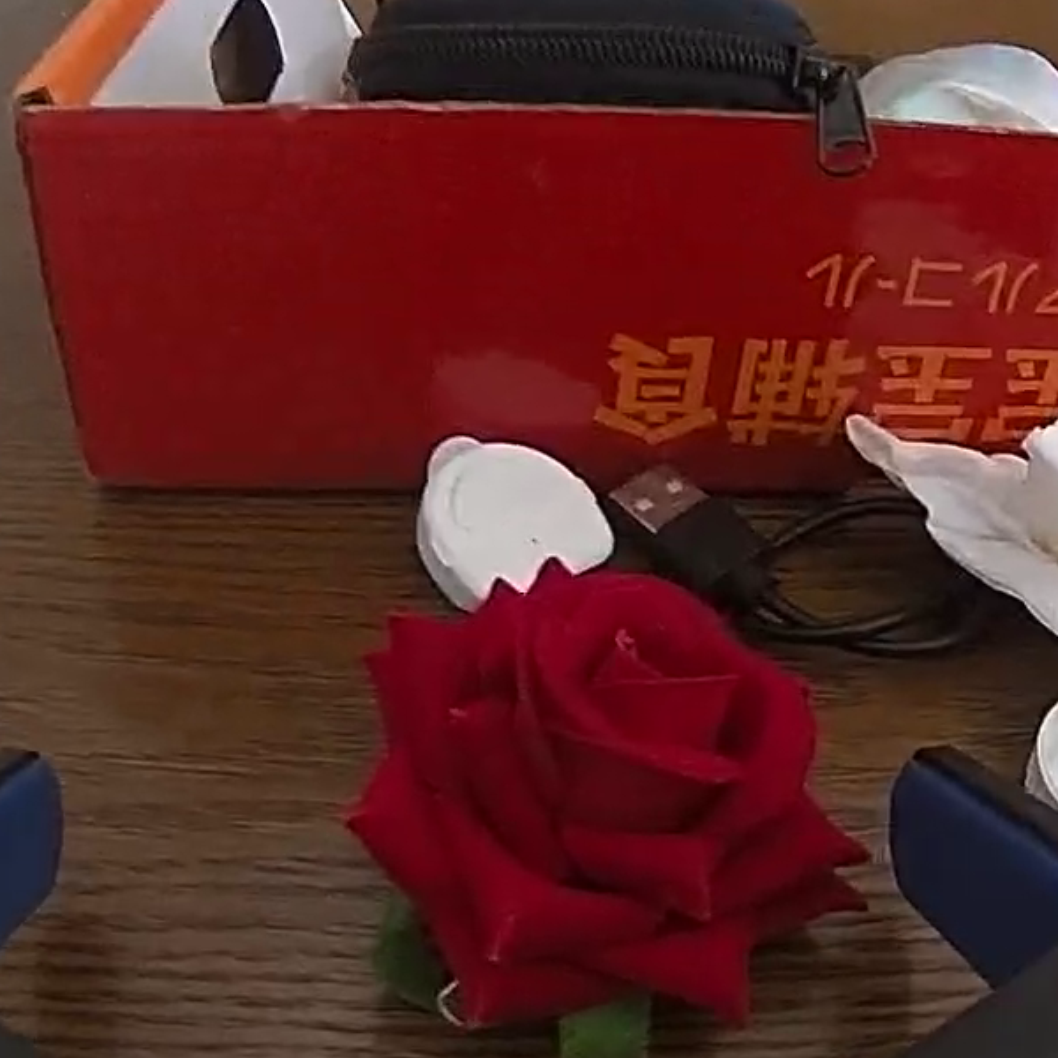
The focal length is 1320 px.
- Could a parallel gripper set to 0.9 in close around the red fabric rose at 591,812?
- no
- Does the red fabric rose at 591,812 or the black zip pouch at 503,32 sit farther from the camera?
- the black zip pouch
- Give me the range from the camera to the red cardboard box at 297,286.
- 19.4 cm
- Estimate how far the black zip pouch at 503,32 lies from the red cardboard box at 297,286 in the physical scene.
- 4.8 cm
